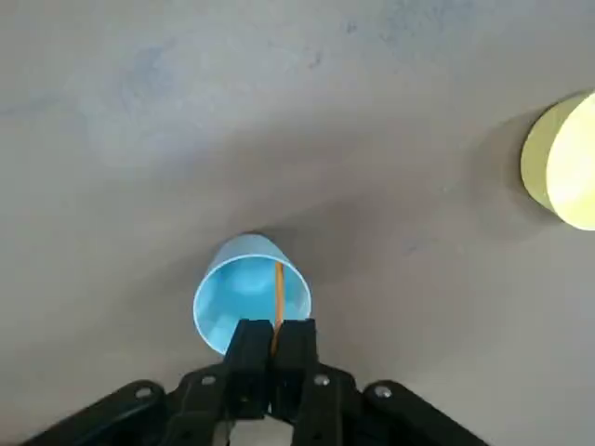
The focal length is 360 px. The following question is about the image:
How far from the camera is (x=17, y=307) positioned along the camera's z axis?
0.293 m

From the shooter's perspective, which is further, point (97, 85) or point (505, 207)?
point (505, 207)

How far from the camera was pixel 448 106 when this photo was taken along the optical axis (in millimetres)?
296

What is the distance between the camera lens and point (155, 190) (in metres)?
0.282

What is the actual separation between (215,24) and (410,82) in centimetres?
15.5

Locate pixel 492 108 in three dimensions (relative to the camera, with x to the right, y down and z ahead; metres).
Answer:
(0.162, -0.101, 0.302)

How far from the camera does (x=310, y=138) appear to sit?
28.8 centimetres

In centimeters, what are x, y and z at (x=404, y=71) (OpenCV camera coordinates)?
(8.3, -12.3, 28.3)

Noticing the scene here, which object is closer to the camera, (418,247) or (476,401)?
(418,247)

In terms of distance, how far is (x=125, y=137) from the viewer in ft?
0.877

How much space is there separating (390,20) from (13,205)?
31.8cm

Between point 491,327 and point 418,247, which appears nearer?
point 418,247

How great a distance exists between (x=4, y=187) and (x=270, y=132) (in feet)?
0.663

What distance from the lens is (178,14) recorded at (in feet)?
0.818

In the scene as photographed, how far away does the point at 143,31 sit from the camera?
24.9 cm

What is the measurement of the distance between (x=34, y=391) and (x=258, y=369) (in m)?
0.322

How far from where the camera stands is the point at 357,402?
101 millimetres

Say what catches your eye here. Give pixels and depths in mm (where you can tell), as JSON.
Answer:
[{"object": "slim orange brush", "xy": [280, 295]}, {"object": "blue cup", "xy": [252, 293], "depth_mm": 310}]
